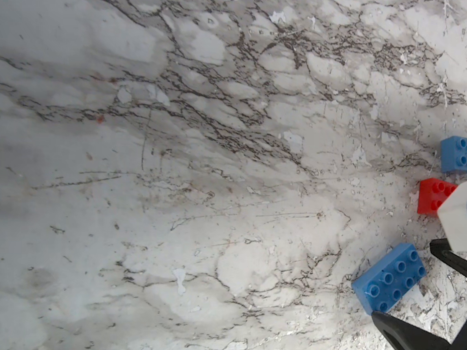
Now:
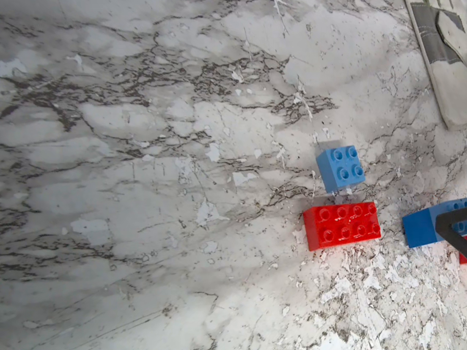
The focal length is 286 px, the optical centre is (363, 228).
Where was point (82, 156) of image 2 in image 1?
[300, 89]
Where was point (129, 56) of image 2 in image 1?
[341, 25]
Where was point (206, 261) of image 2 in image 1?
[350, 191]
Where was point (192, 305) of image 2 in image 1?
[334, 218]
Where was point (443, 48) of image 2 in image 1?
out of view
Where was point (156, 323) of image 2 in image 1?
[311, 220]
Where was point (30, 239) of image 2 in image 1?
[262, 134]
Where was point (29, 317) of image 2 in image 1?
[250, 184]
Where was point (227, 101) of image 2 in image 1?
[392, 76]
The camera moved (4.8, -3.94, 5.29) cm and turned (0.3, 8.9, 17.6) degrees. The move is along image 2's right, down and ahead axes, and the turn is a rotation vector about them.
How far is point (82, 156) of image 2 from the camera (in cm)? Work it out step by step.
Match in image 1: (300, 89)
Lens distortion: small, but non-square pixels can throw off triangulation
Estimated depth: about 16.5 cm
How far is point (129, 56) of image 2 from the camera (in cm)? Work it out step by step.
Match in image 1: (341, 25)
Lens distortion: small, but non-square pixels can throw off triangulation
Estimated depth: about 18.6 cm
